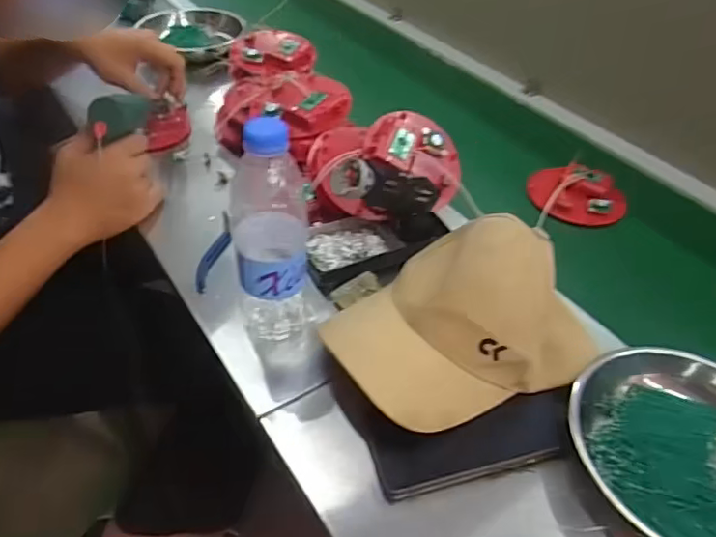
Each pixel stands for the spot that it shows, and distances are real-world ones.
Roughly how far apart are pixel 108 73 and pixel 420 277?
1.705 feet

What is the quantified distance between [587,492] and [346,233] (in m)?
0.341

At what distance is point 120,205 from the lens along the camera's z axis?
2.000 feet

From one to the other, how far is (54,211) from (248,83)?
318 millimetres

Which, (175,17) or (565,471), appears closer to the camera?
(565,471)

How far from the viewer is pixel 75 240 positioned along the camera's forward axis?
59.1cm

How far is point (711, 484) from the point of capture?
0.440m

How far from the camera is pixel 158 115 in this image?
746 millimetres

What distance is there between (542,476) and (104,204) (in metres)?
0.496

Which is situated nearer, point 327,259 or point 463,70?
point 327,259

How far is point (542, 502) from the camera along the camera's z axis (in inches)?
16.86

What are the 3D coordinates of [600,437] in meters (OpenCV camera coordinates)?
(0.200, 0.139, 0.465)

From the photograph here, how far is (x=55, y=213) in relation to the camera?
1.912 feet

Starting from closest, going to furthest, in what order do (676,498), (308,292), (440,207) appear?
(676,498)
(308,292)
(440,207)

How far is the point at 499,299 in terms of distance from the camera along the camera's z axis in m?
0.470

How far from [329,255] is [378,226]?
2.66 inches

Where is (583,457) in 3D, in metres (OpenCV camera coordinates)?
(0.171, 0.144, 0.429)

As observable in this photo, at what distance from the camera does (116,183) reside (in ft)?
1.966

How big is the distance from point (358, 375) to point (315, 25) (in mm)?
893

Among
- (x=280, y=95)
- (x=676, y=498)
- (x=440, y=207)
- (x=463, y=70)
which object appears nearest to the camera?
(x=676, y=498)

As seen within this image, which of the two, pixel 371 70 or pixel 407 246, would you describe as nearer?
pixel 407 246

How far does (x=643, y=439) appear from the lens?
459 millimetres

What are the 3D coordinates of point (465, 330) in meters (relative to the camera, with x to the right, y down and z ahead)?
(0.090, 0.052, 0.473)
